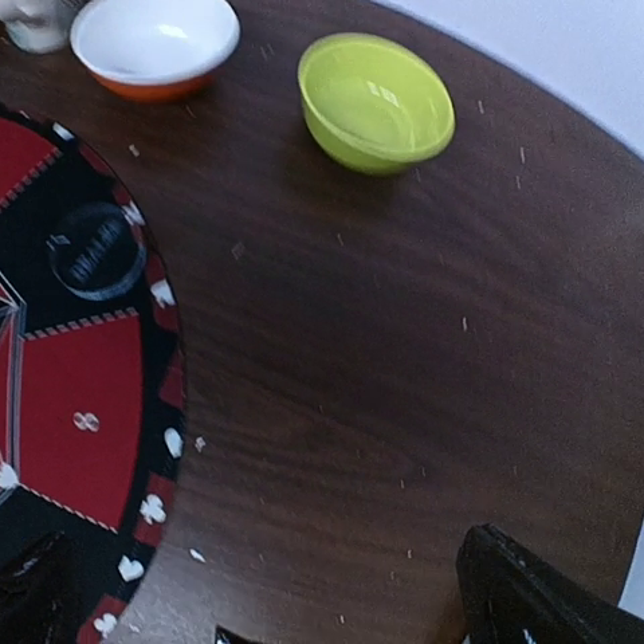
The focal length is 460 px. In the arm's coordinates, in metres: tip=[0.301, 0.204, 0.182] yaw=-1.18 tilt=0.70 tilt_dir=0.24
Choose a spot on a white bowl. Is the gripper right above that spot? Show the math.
White bowl: pixel (152, 50)
Where the gripper would land: (234, 493)
Error right in the picture ≈ -0.068 m
Error up in the picture ≈ 0.321 m
Picture right, in the arm's axes = (cos(yaw), sin(yaw)) = (cos(-1.18), sin(-1.18)) = (0.381, -0.925)
Picture up, in the arm's axes = (-sin(yaw), cos(yaw)) = (0.925, 0.381)
Move = error right * picture right + error up * picture up = -0.068 * (0.381, -0.925) + 0.321 * (0.925, 0.381) = (0.271, 0.185) m
Target = tip + move = (0.301, 0.204) + (0.271, 0.185) = (0.572, 0.389) m
Distance to move = sqrt(0.271^2 + 0.185^2) = 0.328 m
Lined up (within 0.02 m)? 0.328 >= 0.02, so no
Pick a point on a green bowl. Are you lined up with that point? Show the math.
Green bowl: pixel (379, 108)
Where the gripper would land: (234, 493)
Error right in the picture ≈ 0.112 m
Error up in the picture ≈ 0.274 m
Picture right, in the arm's axes = (cos(yaw), sin(yaw)) = (cos(-1.18), sin(-1.18)) = (0.381, -0.925)
Picture up, in the arm's axes = (-sin(yaw), cos(yaw)) = (0.925, 0.381)
Move = error right * picture right + error up * picture up = 0.112 * (0.381, -0.925) + 0.274 * (0.925, 0.381) = (0.296, 0.001) m
Target = tip + move = (0.301, 0.204) + (0.296, 0.001) = (0.597, 0.205) m
Distance to move = sqrt(0.296^2 + 0.001^2) = 0.296 m
Lined up (within 0.02 m)? 0.296 >= 0.02, so no
